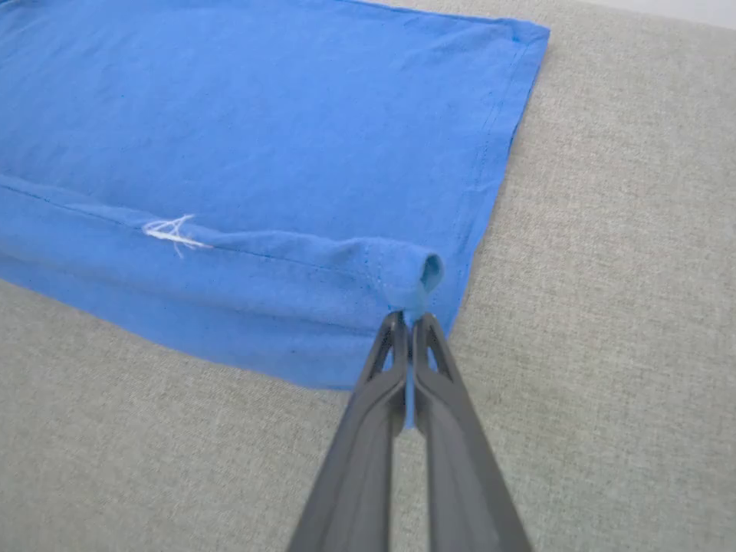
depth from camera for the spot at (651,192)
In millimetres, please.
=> Depth: 185 mm.
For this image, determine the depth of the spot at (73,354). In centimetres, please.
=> Maybe 20.4 cm.
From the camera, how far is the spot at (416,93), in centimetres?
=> Roughly 23.4 cm from the viewpoint.
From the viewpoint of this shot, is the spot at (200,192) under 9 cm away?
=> no
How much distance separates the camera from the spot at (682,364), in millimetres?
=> Looks like 152 mm.
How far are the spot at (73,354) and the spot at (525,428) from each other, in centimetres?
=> Somewhere around 22.2 cm.
